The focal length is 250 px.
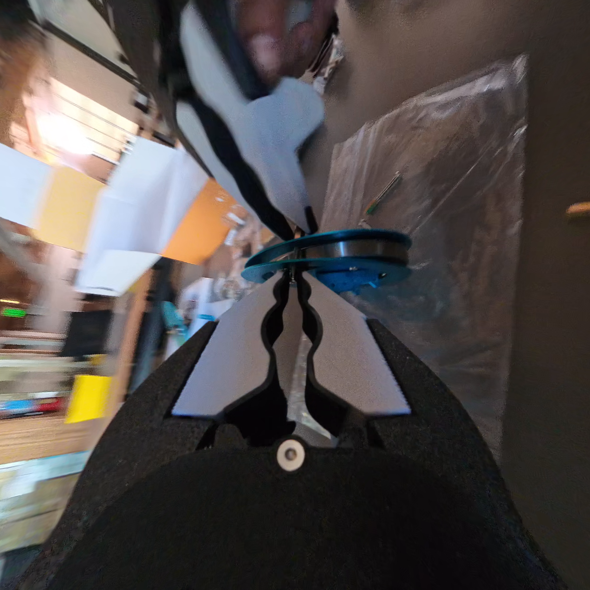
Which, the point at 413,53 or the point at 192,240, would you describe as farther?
the point at 192,240

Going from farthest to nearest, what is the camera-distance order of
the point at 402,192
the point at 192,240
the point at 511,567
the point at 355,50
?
the point at 192,240
the point at 355,50
the point at 402,192
the point at 511,567

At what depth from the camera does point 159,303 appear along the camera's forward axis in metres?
1.221

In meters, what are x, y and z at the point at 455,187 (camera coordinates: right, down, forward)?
(0.119, -0.080, 0.184)

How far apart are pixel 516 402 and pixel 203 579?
0.171 metres

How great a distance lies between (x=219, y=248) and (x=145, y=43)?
0.391 m

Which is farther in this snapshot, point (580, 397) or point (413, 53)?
point (413, 53)

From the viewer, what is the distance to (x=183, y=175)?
0.614 meters

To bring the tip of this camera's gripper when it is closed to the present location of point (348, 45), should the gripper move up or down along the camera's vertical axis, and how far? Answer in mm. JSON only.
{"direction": "up", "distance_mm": 304}

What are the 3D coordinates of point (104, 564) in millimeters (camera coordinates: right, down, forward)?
(-30, 42, 38)

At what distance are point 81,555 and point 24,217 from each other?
135.1cm

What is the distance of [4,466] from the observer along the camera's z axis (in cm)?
281.0

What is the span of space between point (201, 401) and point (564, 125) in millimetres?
236

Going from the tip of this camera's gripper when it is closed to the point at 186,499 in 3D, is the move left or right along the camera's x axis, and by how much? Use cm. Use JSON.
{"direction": "left", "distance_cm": 2.0}

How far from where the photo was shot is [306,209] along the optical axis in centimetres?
13.3

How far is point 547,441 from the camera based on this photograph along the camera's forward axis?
127 millimetres

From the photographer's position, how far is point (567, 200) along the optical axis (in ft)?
0.453

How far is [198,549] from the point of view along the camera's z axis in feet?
0.131

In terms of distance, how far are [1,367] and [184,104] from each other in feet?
21.645

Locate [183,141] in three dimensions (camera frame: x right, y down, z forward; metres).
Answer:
(-0.073, -0.101, 0.162)

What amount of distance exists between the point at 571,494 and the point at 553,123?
0.661ft

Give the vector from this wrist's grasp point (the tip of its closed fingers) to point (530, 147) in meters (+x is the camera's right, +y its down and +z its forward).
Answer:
(0.147, -0.078, 0.002)

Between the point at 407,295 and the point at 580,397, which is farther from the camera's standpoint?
the point at 407,295

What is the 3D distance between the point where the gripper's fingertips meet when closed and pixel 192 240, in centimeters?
39.8

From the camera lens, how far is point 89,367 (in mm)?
3877

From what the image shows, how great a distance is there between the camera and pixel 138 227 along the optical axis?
27.60 inches

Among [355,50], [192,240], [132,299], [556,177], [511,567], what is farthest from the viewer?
[132,299]
